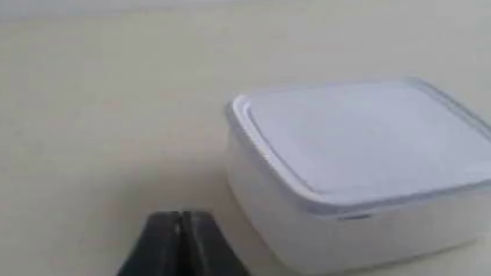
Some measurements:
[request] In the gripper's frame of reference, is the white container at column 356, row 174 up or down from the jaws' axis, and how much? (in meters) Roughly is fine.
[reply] 0.09 m down.
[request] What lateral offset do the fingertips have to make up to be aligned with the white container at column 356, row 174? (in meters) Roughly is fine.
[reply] 0.11 m to the right.
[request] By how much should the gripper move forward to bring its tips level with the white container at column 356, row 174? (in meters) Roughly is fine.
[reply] 0.22 m.
